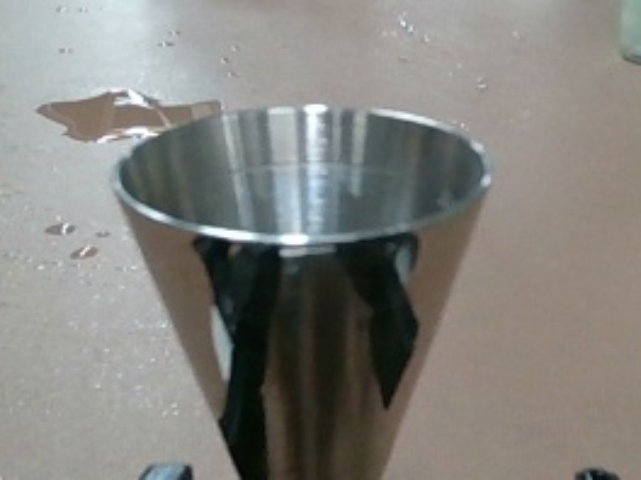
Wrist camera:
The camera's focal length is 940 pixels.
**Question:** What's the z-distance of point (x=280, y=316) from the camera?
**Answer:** about 10.8 centimetres

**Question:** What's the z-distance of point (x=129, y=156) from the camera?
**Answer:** about 12.5 centimetres

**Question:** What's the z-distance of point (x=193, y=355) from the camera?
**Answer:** about 12.3 centimetres

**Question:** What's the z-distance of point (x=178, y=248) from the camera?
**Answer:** about 10.8 centimetres

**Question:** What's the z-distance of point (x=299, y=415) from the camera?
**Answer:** about 11.9 centimetres

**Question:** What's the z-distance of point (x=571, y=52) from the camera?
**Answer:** about 69.2 centimetres

